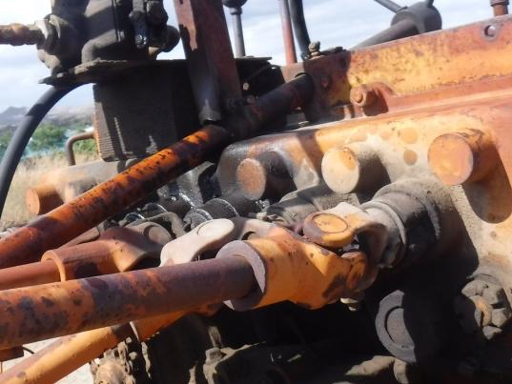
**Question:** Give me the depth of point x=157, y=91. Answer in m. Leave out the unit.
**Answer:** 1.548

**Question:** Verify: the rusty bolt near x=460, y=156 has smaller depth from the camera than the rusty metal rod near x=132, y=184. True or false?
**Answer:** True

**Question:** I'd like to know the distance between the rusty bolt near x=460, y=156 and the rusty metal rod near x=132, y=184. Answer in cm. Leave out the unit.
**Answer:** 41.0

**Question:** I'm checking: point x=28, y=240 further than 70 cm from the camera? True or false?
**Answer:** True

